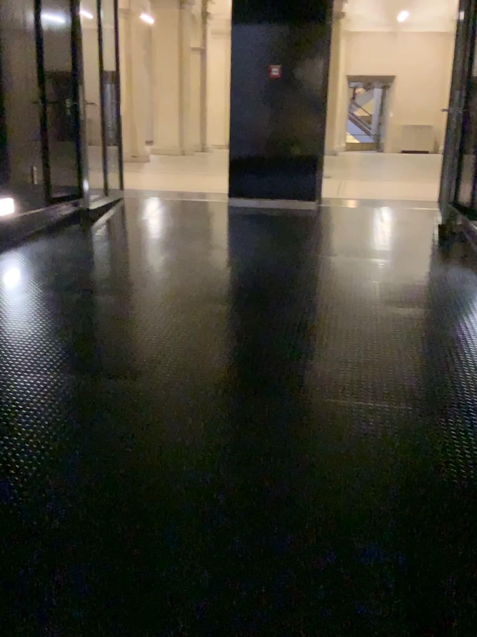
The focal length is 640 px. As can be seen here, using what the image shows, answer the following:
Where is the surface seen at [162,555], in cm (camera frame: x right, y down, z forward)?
(-22, 70, 193)

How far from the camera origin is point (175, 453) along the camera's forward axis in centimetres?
245

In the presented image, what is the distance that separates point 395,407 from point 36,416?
1523 millimetres

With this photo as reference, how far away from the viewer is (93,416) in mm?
2718

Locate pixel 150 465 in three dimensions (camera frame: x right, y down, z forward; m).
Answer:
(-0.32, 0.53, 2.37)

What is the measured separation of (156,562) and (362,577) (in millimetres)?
590

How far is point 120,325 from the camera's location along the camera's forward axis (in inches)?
143

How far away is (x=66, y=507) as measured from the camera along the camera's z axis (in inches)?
84.1

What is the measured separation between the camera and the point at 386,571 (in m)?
1.86

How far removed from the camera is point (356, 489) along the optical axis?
2228 millimetres

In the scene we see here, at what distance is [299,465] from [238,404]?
540 mm

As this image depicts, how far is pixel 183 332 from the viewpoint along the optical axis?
11.8ft

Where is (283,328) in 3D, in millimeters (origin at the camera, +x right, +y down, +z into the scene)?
(258, 59, 3655)

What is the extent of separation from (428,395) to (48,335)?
200cm

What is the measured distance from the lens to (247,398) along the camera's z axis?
2.89 m

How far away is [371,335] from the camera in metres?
3.56
